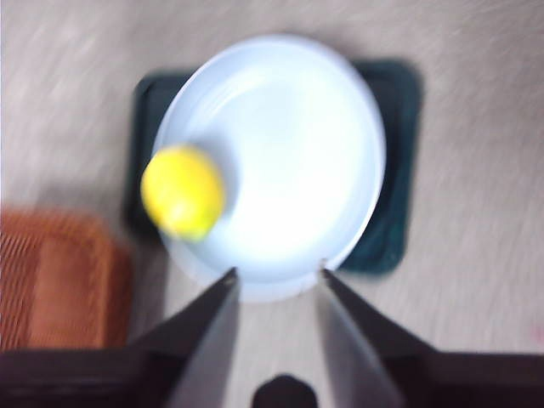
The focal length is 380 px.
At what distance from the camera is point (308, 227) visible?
0.966 ft

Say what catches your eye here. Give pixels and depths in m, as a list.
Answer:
- light-blue plate [298, 171]: 0.297 m
- brown wicker basket [50, 281]: 0.406 m
- lemon [183, 191]: 0.282 m
- flat black tray [394, 195]: 0.271 m

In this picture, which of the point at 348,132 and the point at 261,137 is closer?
the point at 348,132

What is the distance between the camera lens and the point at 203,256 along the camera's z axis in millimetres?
317

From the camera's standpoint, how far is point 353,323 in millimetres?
93

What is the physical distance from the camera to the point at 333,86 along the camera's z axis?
0.890ft

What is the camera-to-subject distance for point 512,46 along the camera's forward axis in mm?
249

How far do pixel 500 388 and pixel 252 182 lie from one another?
27.1 centimetres

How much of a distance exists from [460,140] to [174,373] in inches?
9.71

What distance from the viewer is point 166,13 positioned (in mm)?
366

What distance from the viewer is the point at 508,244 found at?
247mm

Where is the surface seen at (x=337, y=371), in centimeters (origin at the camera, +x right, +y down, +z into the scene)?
(1.7, 4.8, 11.0)

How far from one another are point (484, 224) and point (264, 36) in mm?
223

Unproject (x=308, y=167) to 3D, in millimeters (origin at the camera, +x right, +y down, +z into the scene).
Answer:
(23, -27, 294)

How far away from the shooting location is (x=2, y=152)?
0.466m

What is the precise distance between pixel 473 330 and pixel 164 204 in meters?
0.232

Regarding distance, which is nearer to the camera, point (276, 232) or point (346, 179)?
point (346, 179)

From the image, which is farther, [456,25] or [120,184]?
[120,184]
